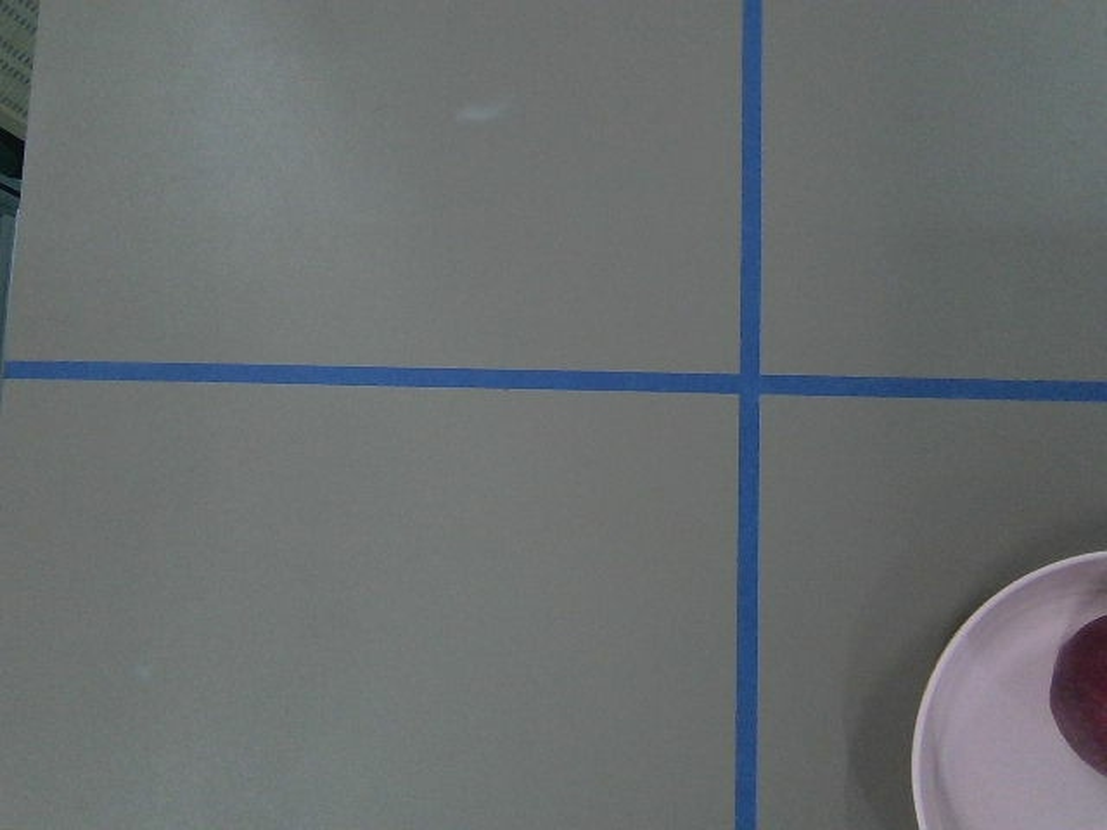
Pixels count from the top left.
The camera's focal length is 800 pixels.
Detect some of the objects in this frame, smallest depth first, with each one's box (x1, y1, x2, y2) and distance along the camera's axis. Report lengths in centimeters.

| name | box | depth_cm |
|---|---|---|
| dark red ball | [1050, 616, 1107, 775] | 33.8 |
| pink plate | [912, 552, 1107, 830] | 37.1 |

